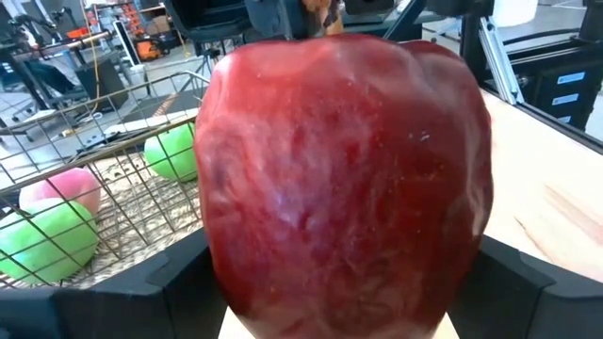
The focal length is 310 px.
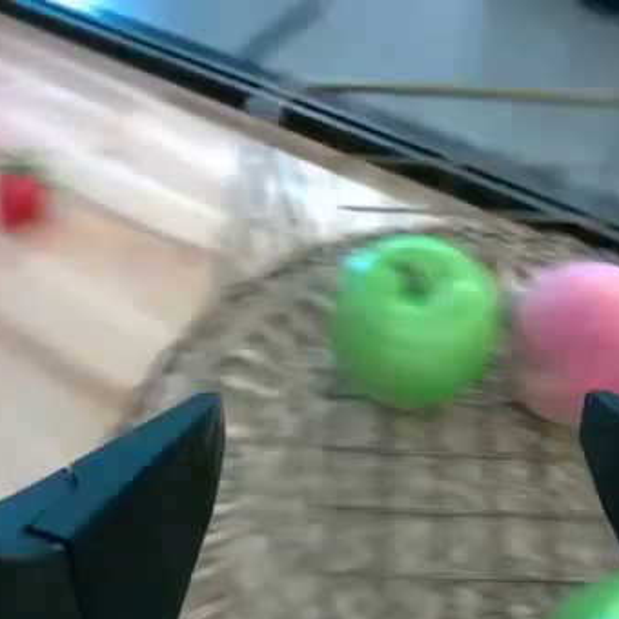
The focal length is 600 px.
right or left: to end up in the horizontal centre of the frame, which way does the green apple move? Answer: left
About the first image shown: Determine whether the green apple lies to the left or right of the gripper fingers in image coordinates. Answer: left
